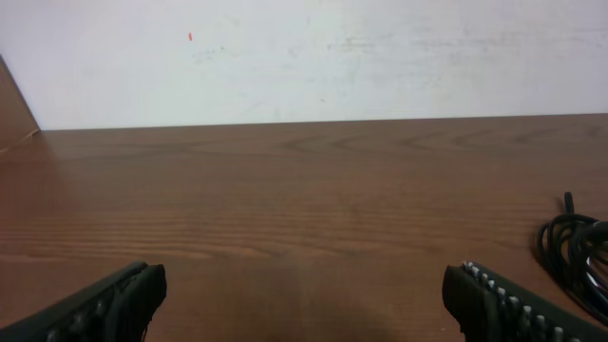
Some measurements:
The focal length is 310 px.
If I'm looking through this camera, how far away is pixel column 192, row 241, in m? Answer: The camera is 0.339 meters from pixel column 192, row 241.
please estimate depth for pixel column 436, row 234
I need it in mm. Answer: Roughly 337 millimeters.
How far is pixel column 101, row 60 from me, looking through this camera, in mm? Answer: Looks like 545 millimeters.
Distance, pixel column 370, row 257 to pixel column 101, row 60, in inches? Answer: It's about 22.4 inches.
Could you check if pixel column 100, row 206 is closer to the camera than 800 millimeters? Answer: Yes.
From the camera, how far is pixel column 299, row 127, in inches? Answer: The camera is 23.1 inches from pixel column 299, row 127.
